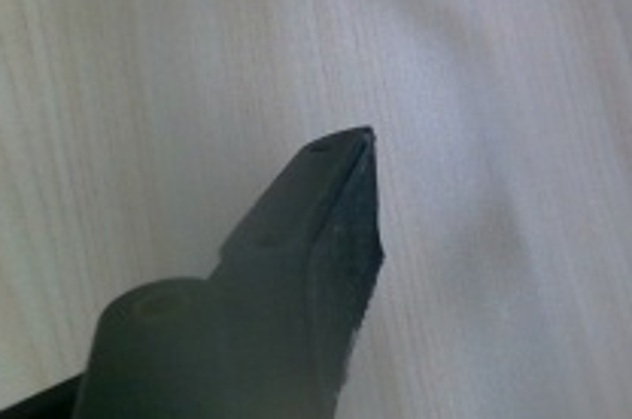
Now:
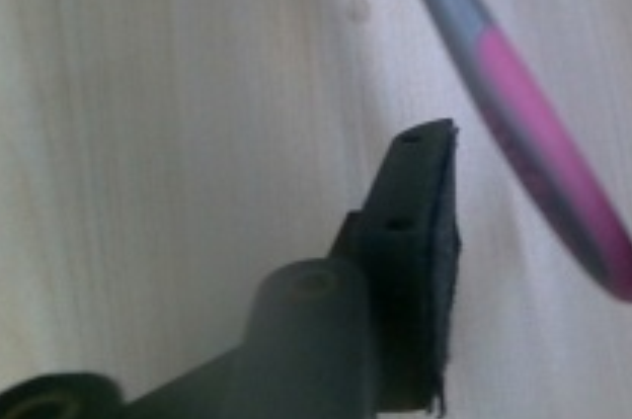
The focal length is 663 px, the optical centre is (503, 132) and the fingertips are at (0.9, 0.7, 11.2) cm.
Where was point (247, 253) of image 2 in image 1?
[219, 203]
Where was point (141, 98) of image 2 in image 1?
[100, 34]
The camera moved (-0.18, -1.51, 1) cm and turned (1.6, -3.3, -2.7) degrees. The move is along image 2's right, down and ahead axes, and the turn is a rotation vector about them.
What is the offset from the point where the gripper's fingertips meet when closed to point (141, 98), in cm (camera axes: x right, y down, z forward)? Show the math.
Match in image 1: (100, 34)
Lens distortion: small
Corrected for the turn = (100, 34) rotated by (-1.6, 3.3, 2.7) degrees = (156, 38)
Parallax in y = 38 - 98 = -60 px
Pixels from centre = 38 - 132 = -94 px
Depth = (focal length * move down - pixels from centre * move ahead) / parallax = (663 * (-1.51) - (-94) * 1) / (-60) = (-1001.13 - (-94)) / (-60) = -907.13 / (-60) = 15.1 cm
Right of the camera = (x - centre x) * depth / focal length = (141 - 503) * 15.1 / 663 = -8.2 cm
Down from the camera = (y - centre y) * depth / focal length = (98 - 132) * 15.1 / 663 = -0.8 cm
From the fingertips = (right, down, depth) - fingertips = (-8.2, -0.8, 15.1) - (0.9, 0.7, 11.2) = (-9.1, -1.5, 3.9) cm
Between the fingers? no
